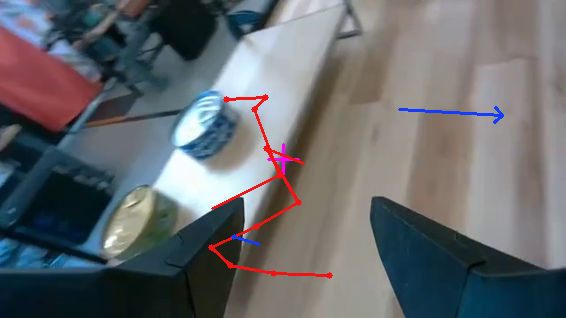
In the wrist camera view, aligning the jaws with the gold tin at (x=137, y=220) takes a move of 168 millimetres left and 107 millimetres down.
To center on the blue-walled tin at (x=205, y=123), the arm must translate left.
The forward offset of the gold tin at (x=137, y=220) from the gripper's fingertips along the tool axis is 167 millimetres.
